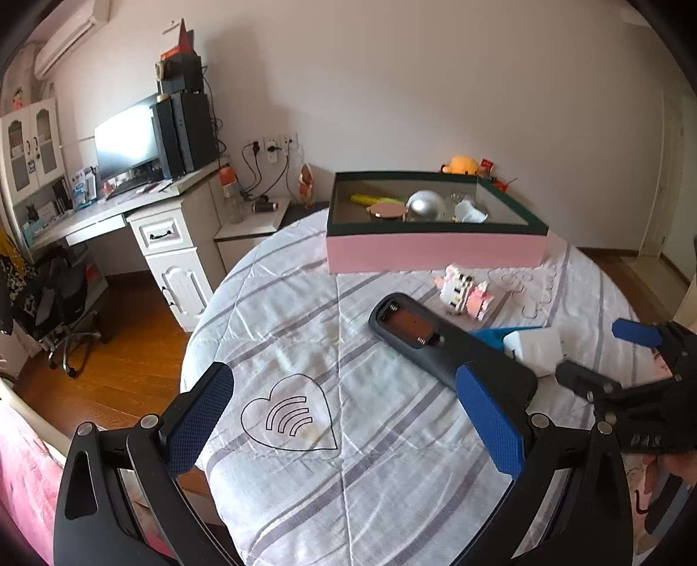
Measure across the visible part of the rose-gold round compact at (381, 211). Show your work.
Physical span ≈ 4.6 cm
Endpoints: (367, 212), (407, 211)
Span in pixels = √((407 - 367)² + (212 - 211)²) = 40 px
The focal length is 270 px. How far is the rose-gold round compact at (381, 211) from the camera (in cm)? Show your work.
Depth = focal length · physical span / span in pixels = 270 · 4.6 / 40 = 31.1 cm
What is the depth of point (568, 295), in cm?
23.4
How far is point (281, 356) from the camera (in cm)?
20.6
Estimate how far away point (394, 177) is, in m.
0.451
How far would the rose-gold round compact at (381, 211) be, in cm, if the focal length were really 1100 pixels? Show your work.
Depth = focal length · physical span / span in pixels = 1100 · 4.6 / 40 = 126.5 cm
